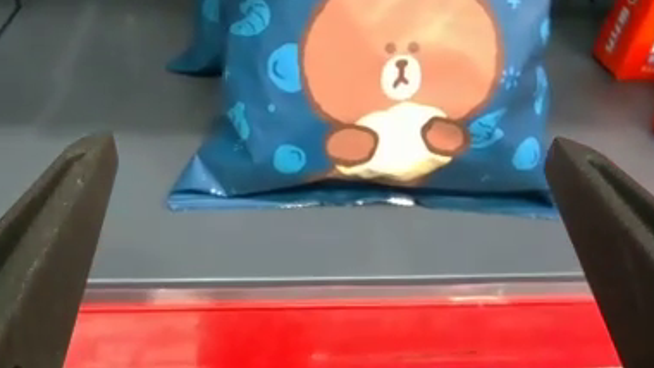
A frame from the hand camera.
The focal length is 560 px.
Which is further off, the spot at pixel (185, 181) or the spot at pixel (611, 19)?
the spot at pixel (611, 19)
distance from camera to the spot at pixel (391, 325)? Answer in centimetres.
24.8 cm
Work out how far the spot at pixel (396, 336) is from the camera's viewpoint. Answer in centimetres.
25.0 cm
Depth comparison between the spot at pixel (119, 327) and the spot at pixel (105, 54): which is farther?
the spot at pixel (105, 54)
What is the depth value of the spot at pixel (486, 313)? Answer in centimetres.
25.3 cm
Can you measure the spot at pixel (396, 336) to the spot at pixel (185, 181)? Answer in centimetres.
12.2 cm
